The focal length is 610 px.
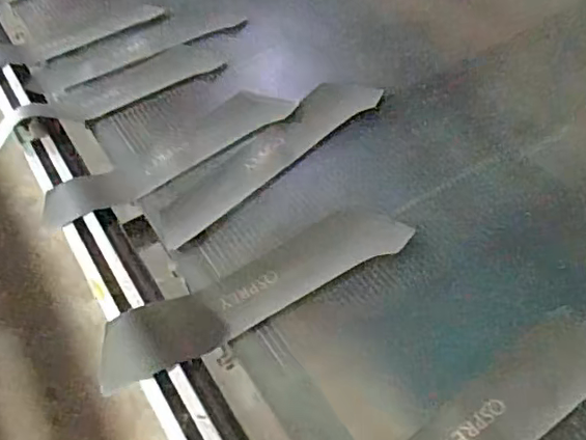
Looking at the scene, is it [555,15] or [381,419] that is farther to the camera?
[555,15]

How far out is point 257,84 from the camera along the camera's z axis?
118.5cm

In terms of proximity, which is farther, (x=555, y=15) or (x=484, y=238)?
(x=555, y=15)

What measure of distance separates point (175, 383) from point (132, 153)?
48.5cm

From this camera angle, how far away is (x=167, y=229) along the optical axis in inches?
36.28

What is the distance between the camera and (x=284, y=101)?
1.146m

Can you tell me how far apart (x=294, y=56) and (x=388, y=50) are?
7.34 inches

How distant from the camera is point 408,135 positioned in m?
1.013

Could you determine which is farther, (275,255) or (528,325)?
(275,255)

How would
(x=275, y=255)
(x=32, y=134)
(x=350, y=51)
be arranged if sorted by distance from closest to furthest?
1. (x=275, y=255)
2. (x=32, y=134)
3. (x=350, y=51)

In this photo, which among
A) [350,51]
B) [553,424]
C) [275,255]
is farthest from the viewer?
[350,51]

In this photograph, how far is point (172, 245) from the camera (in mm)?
901

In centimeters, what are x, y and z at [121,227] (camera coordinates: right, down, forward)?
(-26.0, 1.2, 93.3)

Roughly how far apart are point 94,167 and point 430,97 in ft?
1.931

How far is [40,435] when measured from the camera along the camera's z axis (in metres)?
1.597

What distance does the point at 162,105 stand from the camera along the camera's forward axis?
3.854ft

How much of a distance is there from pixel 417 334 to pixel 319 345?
124 millimetres

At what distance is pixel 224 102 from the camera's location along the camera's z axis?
45.66 inches

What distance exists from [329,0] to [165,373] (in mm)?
908

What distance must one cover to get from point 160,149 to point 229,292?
1.150 feet

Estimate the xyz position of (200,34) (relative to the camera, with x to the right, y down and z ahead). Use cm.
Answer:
(-19.5, -39.0, 129.4)

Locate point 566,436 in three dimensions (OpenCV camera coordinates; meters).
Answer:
(0.302, 0.238, 0.677)

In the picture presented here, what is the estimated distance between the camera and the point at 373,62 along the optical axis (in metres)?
1.166
